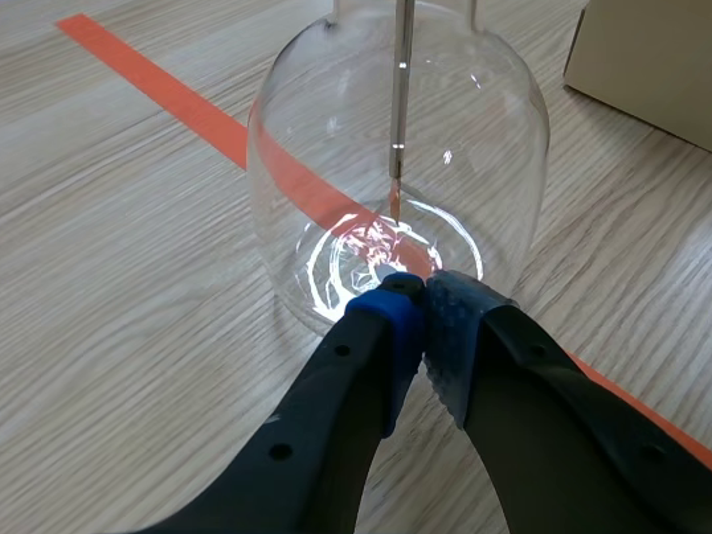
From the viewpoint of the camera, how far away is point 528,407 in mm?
83

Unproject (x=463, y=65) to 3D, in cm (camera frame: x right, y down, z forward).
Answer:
(2.6, -4.9, 12.4)

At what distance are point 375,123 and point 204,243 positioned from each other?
0.115m

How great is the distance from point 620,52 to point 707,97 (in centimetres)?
4.5

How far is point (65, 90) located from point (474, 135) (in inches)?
10.10

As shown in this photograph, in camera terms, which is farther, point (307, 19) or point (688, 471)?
point (307, 19)

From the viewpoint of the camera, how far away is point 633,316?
7.34 inches

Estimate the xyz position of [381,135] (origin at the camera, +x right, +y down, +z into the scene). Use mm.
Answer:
(6, -32, 128)

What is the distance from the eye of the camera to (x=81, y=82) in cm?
29.7

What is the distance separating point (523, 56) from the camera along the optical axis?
29.7cm

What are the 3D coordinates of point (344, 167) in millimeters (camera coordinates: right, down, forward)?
(-3, -26, 134)

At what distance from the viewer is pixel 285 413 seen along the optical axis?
7.4 cm

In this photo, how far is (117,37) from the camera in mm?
328

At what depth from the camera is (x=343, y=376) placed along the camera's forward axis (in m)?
0.082

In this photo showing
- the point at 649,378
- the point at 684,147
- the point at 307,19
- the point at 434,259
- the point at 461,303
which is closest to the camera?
the point at 461,303

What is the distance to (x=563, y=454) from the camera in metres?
0.074

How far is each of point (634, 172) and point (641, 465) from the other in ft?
0.684

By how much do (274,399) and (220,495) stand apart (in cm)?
11.5

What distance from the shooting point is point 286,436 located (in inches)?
2.72

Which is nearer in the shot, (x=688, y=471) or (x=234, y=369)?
(x=688, y=471)

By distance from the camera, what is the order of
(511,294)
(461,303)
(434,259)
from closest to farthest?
(461,303), (434,259), (511,294)

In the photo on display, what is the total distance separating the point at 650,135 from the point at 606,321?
0.393ft

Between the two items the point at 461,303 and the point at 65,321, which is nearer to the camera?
the point at 461,303
